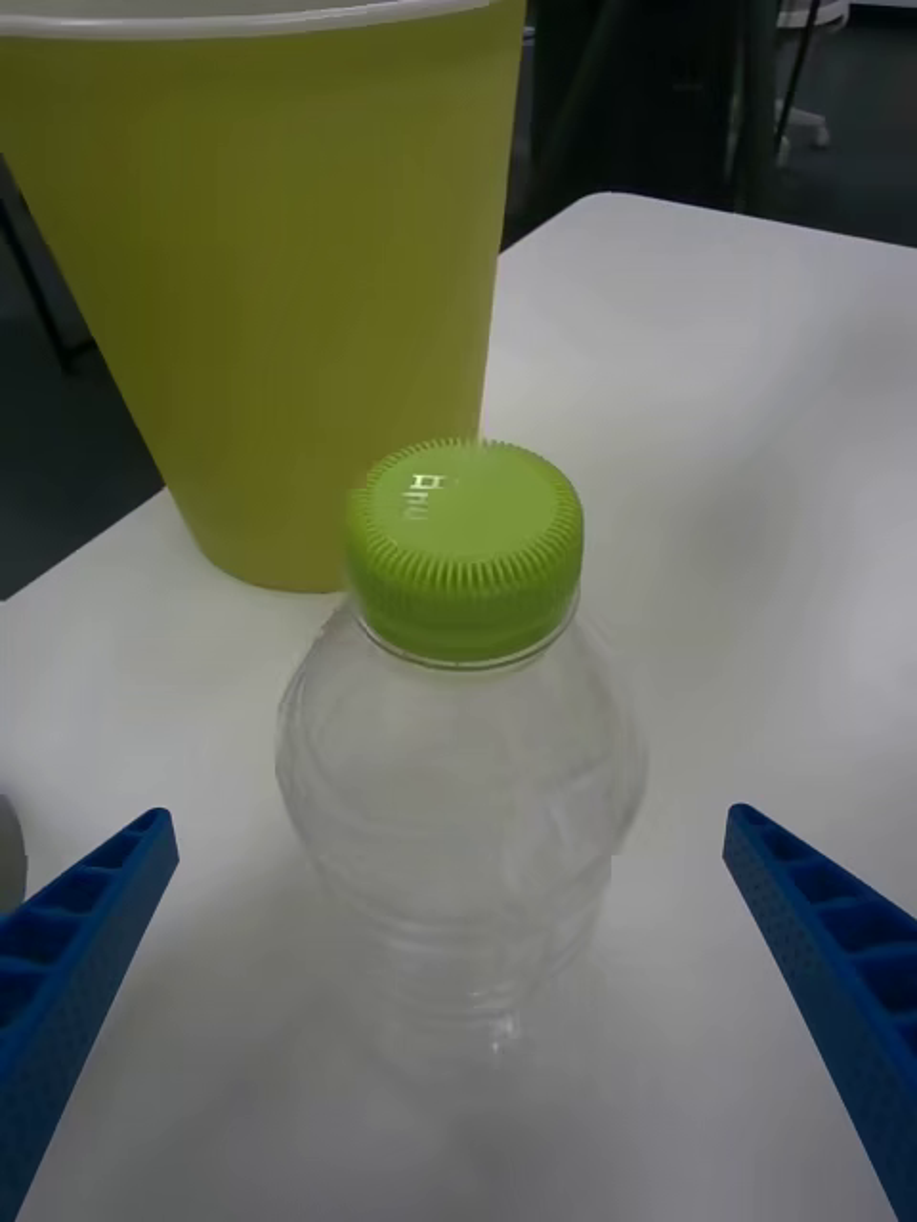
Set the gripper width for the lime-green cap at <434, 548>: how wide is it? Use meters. 0.029
